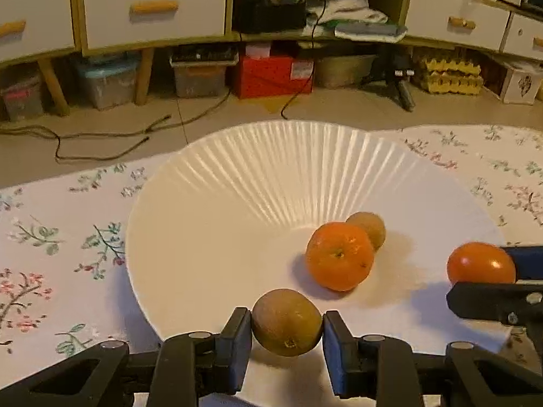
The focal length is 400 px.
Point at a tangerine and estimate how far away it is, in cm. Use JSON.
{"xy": [339, 256], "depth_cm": 20.2}
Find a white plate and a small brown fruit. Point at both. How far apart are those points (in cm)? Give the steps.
White plate: at (244, 203), depth ~ 24.4 cm
Small brown fruit: at (369, 225), depth ~ 22.4 cm
Offset across the image ~ 7.3 cm
Depth offset = 24.4 - 22.4 = 2.0 cm
Total distance = sqrt(offset across the image**2 + depth offset**2) = sqrt(7.3**2 + 2.0**2) = 7.6 cm
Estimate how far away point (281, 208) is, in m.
0.252
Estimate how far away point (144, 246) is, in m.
0.181
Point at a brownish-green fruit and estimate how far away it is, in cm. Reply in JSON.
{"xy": [288, 324], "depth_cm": 13.6}
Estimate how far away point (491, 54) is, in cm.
127.5
